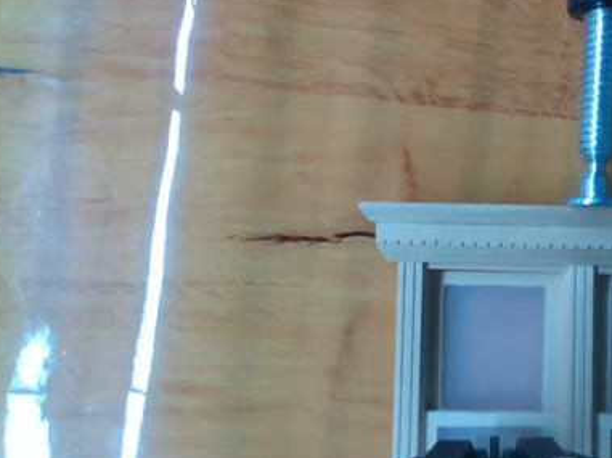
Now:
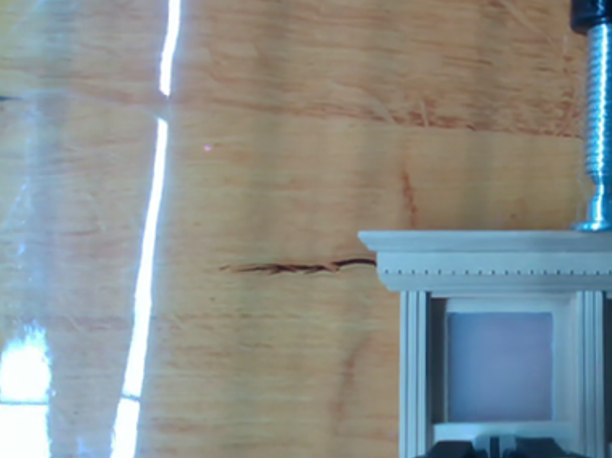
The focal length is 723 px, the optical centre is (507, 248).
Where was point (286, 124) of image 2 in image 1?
[294, 100]
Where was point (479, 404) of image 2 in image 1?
[472, 374]
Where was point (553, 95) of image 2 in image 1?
[550, 78]
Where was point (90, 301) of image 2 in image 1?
[102, 266]
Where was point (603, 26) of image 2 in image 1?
[598, 10]
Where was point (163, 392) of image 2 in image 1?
[168, 355]
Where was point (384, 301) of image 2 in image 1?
[383, 272]
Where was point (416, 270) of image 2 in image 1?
[414, 241]
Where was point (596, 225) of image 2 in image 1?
[588, 200]
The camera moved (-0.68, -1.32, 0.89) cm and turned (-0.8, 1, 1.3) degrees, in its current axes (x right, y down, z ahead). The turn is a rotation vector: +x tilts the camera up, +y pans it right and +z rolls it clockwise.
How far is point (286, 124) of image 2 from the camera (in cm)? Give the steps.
Match in image 1: (294, 100)
Lens distortion: small
Corrected for the turn = (294, 100) rotated by (0.8, -1, -1.3) degrees = (276, 94)
Disparity in y = 94 - 124 = -30 px
Pixels from centre = 94 - 248 = -154 px
Depth = (focal length * move down - pixels from centre * move ahead) / disparity = (723 * (-1.32) - (-154) * 0.89) / (-30) = (-954.36 - (-137.06)) / (-30) = -817.3 / (-30) = 27.2 cm
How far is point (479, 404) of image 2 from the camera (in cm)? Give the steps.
Match in image 1: (472, 374)
Lens distortion: small
Corrected for the turn = (472, 374) rotated by (0.8, -1, -1.3) degrees = (462, 365)
Disparity in y = 365 - 404 = -39 px
Pixels from centre = 365 - 248 = 117 px
Depth = (focal length * move down - pixels from centre * move ahead) / disparity = (723 * (-1.32) - 117 * 0.89) / (-39) = (-954.36 - 104.13) / (-39) = -1058.49 / (-39) = 27.1 cm
